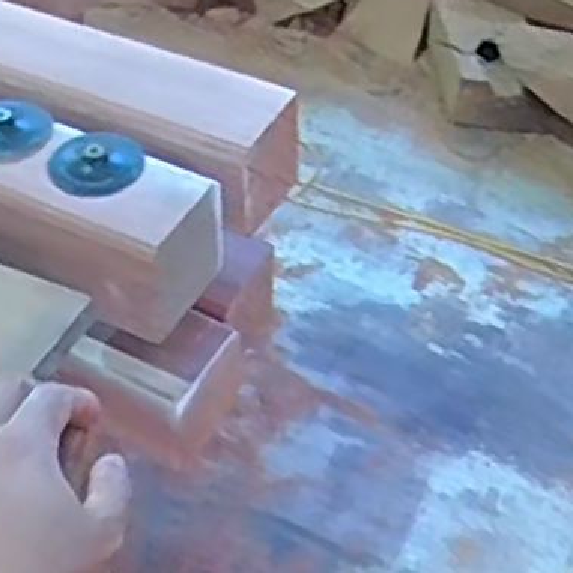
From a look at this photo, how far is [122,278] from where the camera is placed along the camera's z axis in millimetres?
1439

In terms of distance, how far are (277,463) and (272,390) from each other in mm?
177

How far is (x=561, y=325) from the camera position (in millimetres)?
2368

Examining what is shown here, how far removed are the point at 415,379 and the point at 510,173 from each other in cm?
81.4

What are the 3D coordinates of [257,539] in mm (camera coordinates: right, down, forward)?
(-51, 437, 1922)

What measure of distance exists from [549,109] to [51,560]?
251.7 centimetres

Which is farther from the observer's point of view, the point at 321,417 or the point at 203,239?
the point at 321,417

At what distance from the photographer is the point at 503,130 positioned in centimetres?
284.8

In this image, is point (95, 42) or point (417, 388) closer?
point (95, 42)

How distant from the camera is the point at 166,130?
1.505 metres

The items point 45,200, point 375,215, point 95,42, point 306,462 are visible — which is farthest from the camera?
point 375,215

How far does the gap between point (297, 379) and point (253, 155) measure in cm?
81.5

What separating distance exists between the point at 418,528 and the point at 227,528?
34.0 cm

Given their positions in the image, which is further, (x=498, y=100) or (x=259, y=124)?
(x=498, y=100)

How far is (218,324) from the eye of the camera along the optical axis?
1.626m

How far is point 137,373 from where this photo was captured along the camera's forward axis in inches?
61.54

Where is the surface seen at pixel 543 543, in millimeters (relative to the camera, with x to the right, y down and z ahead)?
(454, 449, 1954)

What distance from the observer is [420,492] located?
2.017 meters

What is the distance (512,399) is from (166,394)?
906 millimetres

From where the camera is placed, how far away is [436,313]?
2.404m

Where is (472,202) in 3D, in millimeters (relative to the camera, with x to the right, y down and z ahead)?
(476, -217, 2701)

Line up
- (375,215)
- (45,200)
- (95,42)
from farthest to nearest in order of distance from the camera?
(375,215) → (95,42) → (45,200)

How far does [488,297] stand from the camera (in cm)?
245.5
